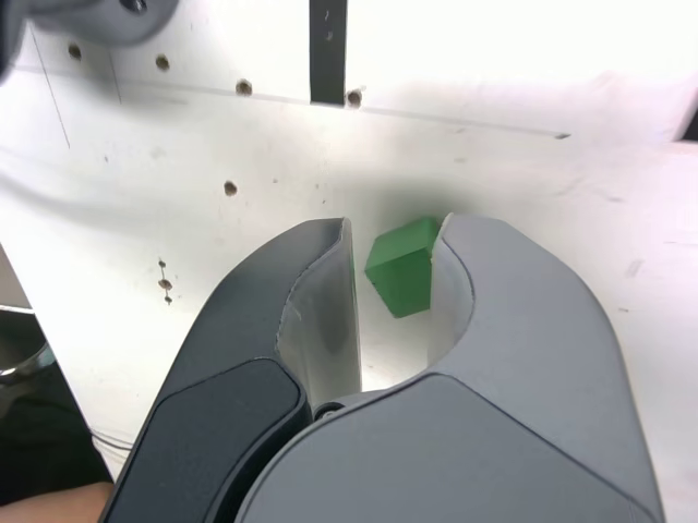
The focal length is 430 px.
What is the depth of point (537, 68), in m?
0.207
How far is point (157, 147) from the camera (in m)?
0.279
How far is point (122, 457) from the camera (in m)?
0.541
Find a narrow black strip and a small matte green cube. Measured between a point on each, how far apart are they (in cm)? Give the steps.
Narrow black strip: pixel (325, 78), depth ≈ 23.2 cm
Small matte green cube: pixel (398, 266), depth ≈ 24.0 cm
Offset across the image ≈ 11.0 cm
Depth offset = 24.0 - 23.2 = 0.8 cm
Total distance = √(offset across the image² + depth offset²) = √(11.0² + 0.8²) = 11.0 cm
